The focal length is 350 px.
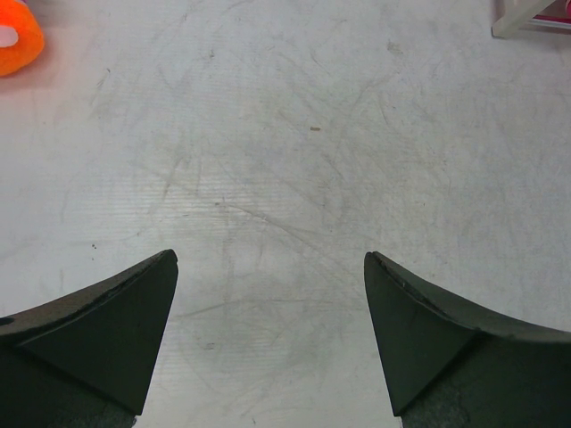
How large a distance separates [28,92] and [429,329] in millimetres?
370

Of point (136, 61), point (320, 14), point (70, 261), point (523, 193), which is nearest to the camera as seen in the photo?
point (70, 261)

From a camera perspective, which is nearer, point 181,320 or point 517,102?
point 181,320

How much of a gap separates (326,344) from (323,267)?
0.074 meters

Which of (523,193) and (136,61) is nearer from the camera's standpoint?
(136,61)

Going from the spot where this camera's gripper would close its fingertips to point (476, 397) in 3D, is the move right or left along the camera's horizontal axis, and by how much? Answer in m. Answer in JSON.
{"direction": "right", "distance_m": 0.041}

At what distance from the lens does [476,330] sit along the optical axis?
0.219 ft

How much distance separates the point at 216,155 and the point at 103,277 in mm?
149

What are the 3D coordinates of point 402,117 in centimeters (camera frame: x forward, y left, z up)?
(37.0, -12.6, 10.7)

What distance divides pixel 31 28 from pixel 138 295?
0.291m

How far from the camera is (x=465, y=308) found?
0.279 ft

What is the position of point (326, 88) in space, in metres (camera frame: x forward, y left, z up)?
(0.357, -0.043, 0.132)

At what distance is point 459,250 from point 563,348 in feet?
1.180

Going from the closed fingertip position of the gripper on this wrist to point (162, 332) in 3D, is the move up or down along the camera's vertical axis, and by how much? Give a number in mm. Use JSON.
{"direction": "down", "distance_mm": 25}

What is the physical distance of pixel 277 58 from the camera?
13.80 inches

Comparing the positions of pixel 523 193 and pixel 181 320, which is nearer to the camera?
pixel 181 320

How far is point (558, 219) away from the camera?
39.5 centimetres

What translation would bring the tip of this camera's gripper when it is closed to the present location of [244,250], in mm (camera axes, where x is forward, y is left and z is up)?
(181, 31, -13)

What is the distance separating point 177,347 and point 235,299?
2.60 inches

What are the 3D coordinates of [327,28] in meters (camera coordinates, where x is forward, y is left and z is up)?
(0.363, -0.046, 0.198)

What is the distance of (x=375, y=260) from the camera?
132 mm

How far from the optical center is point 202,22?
1.113ft

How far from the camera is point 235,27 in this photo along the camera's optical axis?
1.131 feet

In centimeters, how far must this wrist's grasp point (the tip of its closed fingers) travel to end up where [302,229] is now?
19.4

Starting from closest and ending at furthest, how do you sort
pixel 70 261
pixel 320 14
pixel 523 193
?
pixel 70 261, pixel 320 14, pixel 523 193

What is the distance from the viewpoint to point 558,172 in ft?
1.314

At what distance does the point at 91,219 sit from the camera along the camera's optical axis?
0.308 metres
